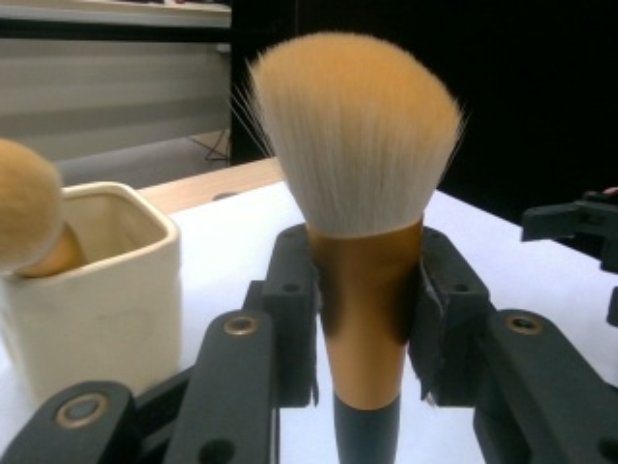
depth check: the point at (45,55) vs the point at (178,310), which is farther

Out of the point at (45,55) and the point at (178,310), the one further from the camera is the point at (45,55).

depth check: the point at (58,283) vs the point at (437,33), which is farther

Out of the point at (58,283) and the point at (437,33), the one further from the camera is the point at (437,33).

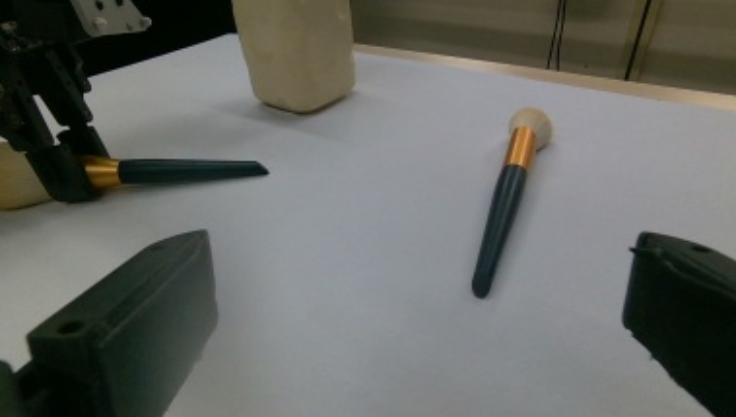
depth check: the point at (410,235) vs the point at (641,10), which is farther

Out of the point at (410,235) and the point at (641,10), the one further from the camera is the point at (641,10).

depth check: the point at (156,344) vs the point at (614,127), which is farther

Out of the point at (156,344) and the point at (614,127), the one further from the camera is the point at (614,127).

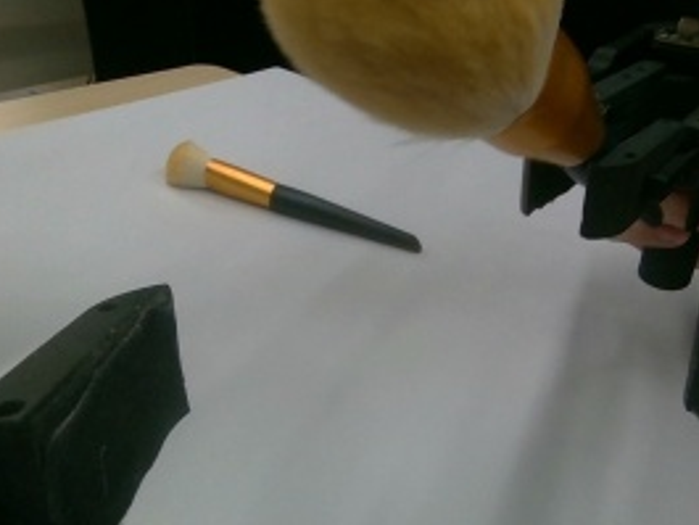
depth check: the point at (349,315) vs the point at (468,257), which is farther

Out of the point at (349,315) and the point at (468,257), the one further from the camera is the point at (468,257).

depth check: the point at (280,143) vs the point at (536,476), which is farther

Out of the point at (280,143) and the point at (536,476), the one further from the camera is the point at (280,143).

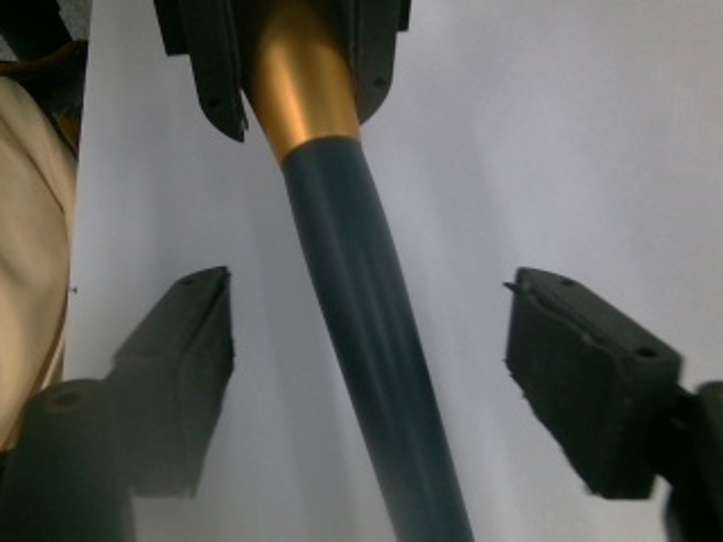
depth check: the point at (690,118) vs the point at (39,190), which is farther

Out of the point at (690,118) and the point at (39,190), the one further from the camera is the point at (39,190).

